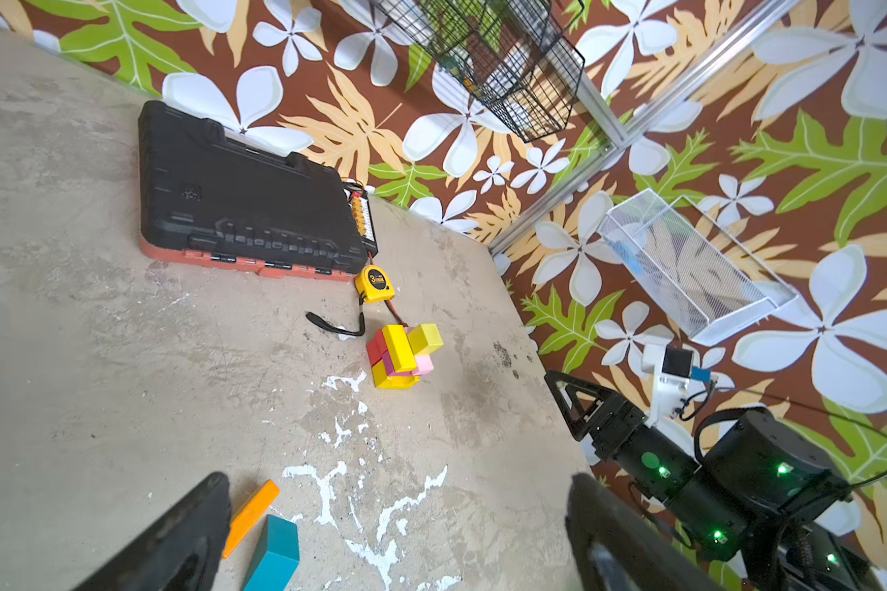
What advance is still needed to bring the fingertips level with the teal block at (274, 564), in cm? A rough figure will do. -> 9 cm.
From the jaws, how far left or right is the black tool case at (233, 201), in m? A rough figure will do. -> Left 0.18 m.
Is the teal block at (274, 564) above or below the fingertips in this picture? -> Below.
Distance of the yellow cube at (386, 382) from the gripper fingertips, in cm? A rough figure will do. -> 36 cm.
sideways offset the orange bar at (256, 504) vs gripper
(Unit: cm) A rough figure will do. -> Left 11 cm.
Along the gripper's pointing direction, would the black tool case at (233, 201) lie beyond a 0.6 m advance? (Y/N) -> N.
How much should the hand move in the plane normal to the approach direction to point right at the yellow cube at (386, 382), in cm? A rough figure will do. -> Left 1 cm, down 20 cm.
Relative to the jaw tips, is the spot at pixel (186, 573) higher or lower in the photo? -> Lower.
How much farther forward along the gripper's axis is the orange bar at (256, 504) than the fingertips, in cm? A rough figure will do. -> 12 cm.
